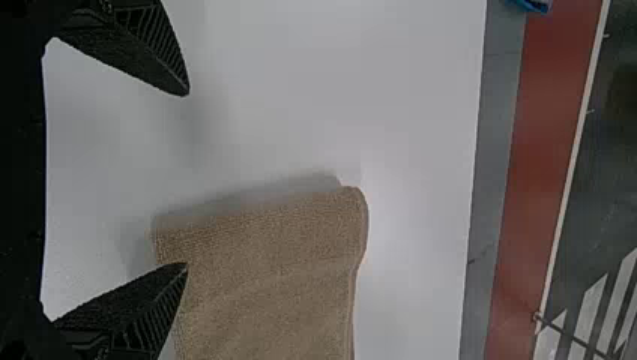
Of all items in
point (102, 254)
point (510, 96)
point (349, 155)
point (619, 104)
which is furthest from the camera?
point (619, 104)

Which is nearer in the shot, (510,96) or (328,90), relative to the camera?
(328,90)

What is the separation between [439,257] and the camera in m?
0.419

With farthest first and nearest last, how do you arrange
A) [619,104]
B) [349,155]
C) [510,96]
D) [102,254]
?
1. [619,104]
2. [510,96]
3. [349,155]
4. [102,254]

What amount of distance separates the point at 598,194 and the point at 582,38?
5.299 ft

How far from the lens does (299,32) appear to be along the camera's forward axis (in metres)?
0.248

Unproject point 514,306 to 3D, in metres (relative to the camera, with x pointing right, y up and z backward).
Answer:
(1.552, -1.017, -2.555)

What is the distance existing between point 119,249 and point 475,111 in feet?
1.231

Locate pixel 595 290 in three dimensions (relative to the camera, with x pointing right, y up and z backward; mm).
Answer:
(3109, -1255, -3616)

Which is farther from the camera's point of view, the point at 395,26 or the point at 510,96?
the point at 510,96

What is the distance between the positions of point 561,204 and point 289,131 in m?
3.012

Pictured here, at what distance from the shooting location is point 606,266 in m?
3.591

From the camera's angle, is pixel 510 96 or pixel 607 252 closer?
pixel 510 96

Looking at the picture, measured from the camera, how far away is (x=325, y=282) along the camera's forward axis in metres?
0.308

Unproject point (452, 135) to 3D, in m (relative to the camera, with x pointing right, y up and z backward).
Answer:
(0.152, 0.049, -0.368)

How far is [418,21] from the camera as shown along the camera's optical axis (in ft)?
0.986

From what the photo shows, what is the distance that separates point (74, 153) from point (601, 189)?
3.872 m

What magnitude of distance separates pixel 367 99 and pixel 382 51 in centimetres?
4.4

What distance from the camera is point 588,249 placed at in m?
3.141

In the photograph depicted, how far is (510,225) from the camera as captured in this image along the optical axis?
219.2 centimetres

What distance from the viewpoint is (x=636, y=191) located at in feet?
11.468

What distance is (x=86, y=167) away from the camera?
203 millimetres

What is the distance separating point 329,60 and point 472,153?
0.227m
